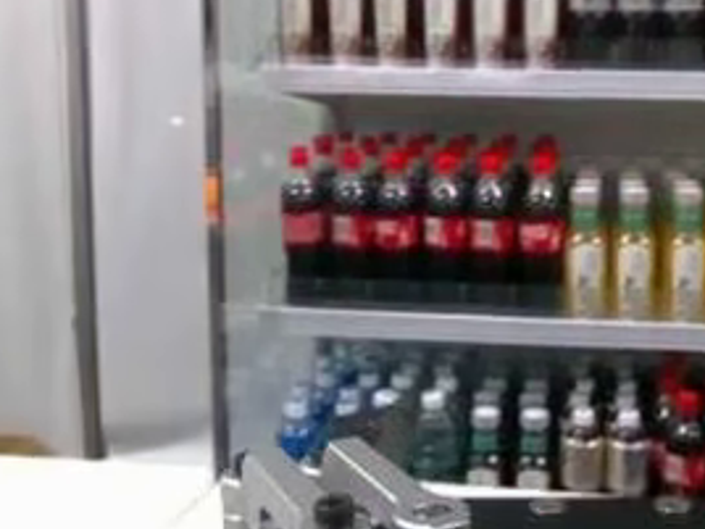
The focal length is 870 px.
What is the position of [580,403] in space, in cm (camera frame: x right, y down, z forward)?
(35.1, 21.6, 131.5)

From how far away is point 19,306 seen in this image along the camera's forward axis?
2179mm

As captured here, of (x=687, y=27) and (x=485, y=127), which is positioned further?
(x=485, y=127)

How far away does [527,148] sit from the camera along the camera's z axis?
149.3cm

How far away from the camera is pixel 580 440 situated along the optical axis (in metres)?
1.253

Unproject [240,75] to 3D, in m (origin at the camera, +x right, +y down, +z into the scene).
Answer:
(-0.157, -0.279, 1.321)

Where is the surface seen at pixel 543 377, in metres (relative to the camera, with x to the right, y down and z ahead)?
(0.323, 0.192, 1.450)

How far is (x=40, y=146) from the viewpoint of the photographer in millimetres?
2086

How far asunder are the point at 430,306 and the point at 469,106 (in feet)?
1.354

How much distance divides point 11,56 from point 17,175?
0.260 m

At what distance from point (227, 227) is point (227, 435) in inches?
11.86

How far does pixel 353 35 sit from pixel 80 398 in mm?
1191

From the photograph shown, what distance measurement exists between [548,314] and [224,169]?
0.506 metres

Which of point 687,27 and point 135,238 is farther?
point 135,238

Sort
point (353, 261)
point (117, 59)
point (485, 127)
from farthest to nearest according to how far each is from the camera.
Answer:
point (117, 59) → point (485, 127) → point (353, 261)

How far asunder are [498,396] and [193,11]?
110.1 cm

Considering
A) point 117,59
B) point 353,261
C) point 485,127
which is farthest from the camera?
point 117,59

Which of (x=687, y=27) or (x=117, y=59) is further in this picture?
(x=117, y=59)

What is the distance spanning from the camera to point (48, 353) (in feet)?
7.160

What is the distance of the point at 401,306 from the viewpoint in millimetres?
1305

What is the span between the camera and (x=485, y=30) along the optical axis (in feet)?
4.062

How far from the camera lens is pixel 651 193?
125.3 cm

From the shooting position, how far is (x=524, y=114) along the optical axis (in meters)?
1.489
